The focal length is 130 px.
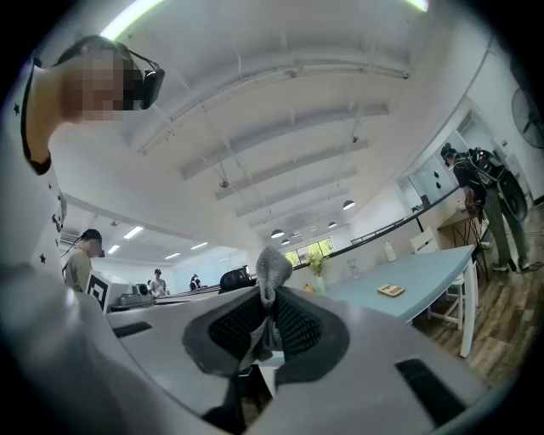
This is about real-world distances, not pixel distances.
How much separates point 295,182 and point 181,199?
147.62 inches

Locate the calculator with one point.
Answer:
(391, 289)

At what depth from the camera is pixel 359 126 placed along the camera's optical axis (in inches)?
107.00

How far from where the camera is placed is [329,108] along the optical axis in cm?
217.2

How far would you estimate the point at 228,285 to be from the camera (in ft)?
3.46

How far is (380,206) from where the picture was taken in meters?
4.18

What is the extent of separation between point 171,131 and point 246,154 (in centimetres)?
174.6

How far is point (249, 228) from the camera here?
596.6 cm

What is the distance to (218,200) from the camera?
3922mm

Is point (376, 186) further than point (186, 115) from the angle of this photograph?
Yes

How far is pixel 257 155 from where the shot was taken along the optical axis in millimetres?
3064

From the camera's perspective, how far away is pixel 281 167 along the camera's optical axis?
3.78 m

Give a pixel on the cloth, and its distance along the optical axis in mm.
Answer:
(274, 266), 99 mm

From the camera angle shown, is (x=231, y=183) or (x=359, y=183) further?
(x=359, y=183)

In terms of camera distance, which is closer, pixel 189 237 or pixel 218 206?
pixel 189 237

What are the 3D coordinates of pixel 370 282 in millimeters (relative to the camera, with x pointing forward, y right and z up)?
(700, 670, -423)

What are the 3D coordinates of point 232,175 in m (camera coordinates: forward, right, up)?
(3.360, -1.104, 1.259)

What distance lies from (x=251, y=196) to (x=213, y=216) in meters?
1.55

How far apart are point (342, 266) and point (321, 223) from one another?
18.339ft
